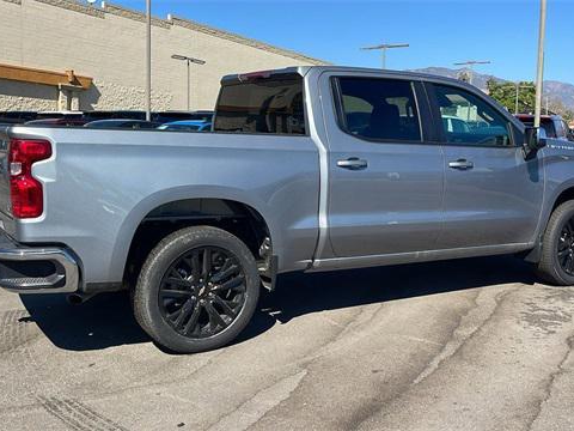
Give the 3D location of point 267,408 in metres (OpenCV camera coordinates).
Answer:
(-0.11, 1.08, 3.63)

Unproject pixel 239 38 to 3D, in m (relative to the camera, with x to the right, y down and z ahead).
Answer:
(-3.42, -12.78, 46.95)

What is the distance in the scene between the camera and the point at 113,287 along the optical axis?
4185 mm

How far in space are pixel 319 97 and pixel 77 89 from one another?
3176 cm

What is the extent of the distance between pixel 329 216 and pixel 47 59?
103ft

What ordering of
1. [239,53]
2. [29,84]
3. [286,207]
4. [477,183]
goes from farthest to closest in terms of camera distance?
1. [239,53]
2. [29,84]
3. [477,183]
4. [286,207]

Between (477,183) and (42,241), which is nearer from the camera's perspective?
(42,241)

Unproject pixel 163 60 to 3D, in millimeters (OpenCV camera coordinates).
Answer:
(-7735, -9681, 40558)

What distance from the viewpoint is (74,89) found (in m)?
33.9

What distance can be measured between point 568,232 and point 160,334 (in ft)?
13.5

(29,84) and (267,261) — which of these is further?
(29,84)

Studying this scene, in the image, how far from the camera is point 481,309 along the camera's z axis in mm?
5544

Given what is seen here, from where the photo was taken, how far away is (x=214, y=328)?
14.8ft

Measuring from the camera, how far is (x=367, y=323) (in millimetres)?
5122

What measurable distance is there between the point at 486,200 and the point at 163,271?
290cm

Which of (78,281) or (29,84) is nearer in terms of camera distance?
(78,281)

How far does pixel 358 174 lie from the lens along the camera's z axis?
4.85 metres

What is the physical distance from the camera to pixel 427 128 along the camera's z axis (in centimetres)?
533

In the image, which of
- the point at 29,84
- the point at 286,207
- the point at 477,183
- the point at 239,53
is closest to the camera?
the point at 286,207

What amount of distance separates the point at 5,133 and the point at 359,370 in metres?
2.67

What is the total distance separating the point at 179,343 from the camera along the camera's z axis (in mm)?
4352

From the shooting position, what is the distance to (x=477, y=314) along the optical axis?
541 cm

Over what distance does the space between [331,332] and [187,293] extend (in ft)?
3.95
